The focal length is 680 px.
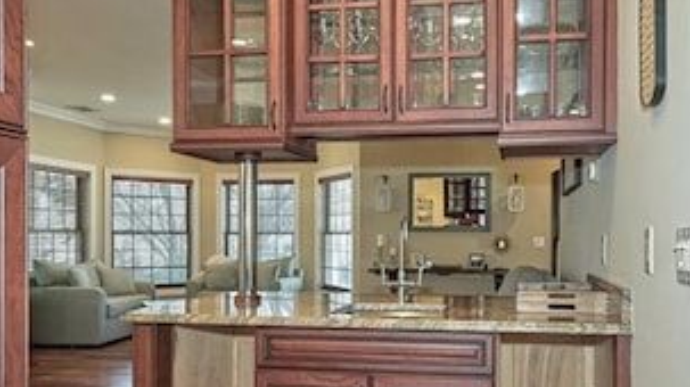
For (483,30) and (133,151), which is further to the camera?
(133,151)

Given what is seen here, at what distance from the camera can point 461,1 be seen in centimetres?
256

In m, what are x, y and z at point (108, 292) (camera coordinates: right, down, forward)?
(-2.58, 1.11, 7.83)

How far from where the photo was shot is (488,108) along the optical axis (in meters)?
2.50

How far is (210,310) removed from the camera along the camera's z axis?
2.61 meters

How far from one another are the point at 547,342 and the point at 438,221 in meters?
4.67

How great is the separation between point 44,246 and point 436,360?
23.4ft

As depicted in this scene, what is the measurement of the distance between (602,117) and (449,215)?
506 centimetres

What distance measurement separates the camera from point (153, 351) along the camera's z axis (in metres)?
2.57

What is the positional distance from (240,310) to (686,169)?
1708 millimetres

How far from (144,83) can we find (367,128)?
4597 mm

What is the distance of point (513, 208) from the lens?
7084 mm

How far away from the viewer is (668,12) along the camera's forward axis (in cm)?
157

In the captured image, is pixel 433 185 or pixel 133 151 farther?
pixel 133 151

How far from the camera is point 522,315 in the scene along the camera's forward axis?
92.0 inches

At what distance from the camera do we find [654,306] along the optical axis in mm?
1708

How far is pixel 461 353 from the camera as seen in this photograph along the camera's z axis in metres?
2.21

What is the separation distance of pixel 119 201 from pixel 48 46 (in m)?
4.07

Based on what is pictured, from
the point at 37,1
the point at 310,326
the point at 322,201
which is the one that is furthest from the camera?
the point at 322,201

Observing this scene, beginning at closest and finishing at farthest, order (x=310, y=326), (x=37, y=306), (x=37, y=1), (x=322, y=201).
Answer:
(x=310, y=326) → (x=37, y=1) → (x=37, y=306) → (x=322, y=201)

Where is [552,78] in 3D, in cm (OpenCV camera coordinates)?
(75, -41, 237)

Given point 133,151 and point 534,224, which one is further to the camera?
point 133,151

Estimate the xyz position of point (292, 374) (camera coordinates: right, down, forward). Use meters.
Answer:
(-0.17, 0.63, 2.36)
